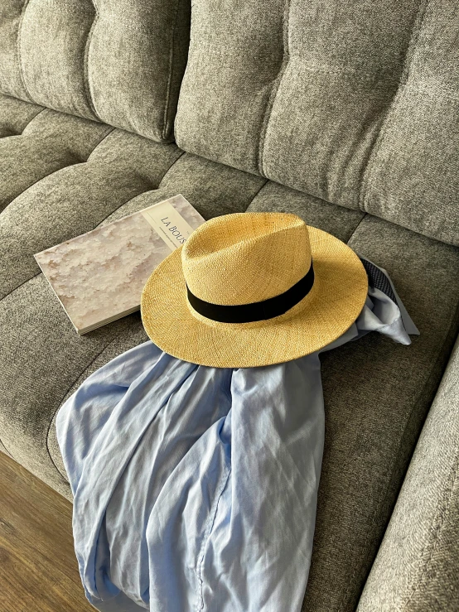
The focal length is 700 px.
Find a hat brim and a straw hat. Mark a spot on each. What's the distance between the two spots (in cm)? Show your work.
Hat brim: at (263, 334), depth ≈ 98.8 cm
Straw hat: at (253, 292), depth ≈ 96.6 cm
Offset in the image plane ≈ 6.1 cm
Depth offset = 98.8 − 96.6 = 2.2 cm
Distance = √(offset in the image plane² + depth offset²) = √(6.1² + 2.2²) = 6.5 cm
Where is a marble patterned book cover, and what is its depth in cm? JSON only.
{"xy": [116, 261], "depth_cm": 117.3}
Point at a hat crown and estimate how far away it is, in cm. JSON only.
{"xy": [246, 257], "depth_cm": 94.8}
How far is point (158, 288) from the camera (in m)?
1.09
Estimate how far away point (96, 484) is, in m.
0.91
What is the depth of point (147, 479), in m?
0.90
